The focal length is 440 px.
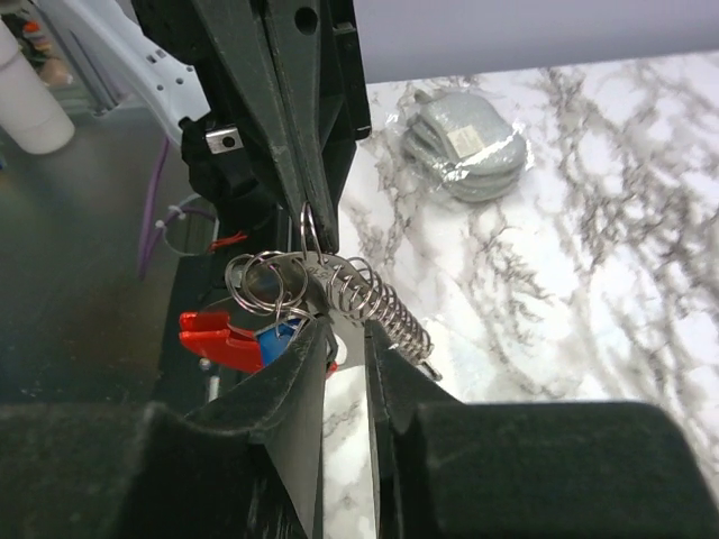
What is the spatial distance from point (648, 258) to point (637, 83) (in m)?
0.32

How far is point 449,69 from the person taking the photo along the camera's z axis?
688mm

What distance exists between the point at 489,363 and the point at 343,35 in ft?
1.05

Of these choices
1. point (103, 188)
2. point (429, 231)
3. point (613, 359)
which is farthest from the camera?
point (103, 188)

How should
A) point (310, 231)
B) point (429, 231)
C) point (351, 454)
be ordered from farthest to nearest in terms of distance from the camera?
point (429, 231) > point (351, 454) > point (310, 231)

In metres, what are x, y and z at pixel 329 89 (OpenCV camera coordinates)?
(-0.014, -0.079, 0.190)

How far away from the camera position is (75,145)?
2.085ft

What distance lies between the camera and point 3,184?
59.9 centimetres

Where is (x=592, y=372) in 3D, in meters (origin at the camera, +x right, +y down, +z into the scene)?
(0.210, 0.092, 0.400)

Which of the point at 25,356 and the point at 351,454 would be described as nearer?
the point at 351,454

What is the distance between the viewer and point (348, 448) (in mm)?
379

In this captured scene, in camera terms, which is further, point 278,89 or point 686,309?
point 686,309

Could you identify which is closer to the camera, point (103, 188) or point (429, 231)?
point (429, 231)

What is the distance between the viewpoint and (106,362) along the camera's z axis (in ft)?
1.44

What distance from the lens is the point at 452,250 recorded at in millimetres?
487

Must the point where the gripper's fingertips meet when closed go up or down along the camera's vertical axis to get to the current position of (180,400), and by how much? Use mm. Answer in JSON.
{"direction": "down", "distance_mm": 101}

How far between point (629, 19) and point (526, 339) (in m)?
0.55

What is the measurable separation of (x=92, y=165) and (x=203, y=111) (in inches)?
12.07

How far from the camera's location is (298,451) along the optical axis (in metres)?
0.08

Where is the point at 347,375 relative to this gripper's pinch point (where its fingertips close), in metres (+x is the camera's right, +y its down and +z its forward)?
(-0.008, 0.078, 0.267)

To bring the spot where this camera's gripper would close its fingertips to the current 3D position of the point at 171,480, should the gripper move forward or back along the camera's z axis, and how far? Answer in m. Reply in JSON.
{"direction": "back", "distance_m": 0.112}

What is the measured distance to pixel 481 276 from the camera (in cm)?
46.6

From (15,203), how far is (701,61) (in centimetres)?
98.8

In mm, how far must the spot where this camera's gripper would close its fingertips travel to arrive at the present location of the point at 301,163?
60

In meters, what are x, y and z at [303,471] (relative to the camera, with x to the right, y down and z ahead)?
(-0.012, 0.041, 0.089)

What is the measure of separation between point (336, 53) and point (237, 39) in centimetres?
4.6

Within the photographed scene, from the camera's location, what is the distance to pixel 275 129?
15.4 centimetres
